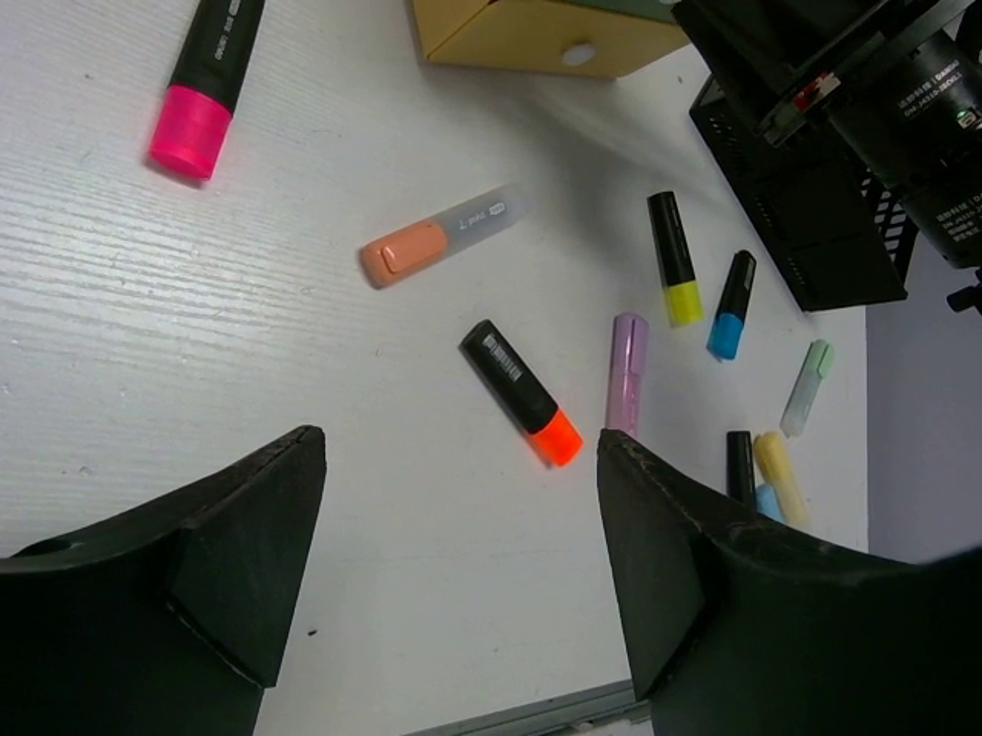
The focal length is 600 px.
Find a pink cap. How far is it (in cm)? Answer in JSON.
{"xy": [192, 126], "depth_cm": 25.7}
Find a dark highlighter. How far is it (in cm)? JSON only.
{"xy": [209, 72], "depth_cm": 26.1}
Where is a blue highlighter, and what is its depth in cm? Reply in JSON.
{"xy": [731, 315], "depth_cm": 51.3}
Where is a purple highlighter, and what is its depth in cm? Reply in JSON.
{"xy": [629, 356], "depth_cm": 42.8}
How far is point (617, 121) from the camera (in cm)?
45.5
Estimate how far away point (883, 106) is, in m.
0.281
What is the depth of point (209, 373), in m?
0.270
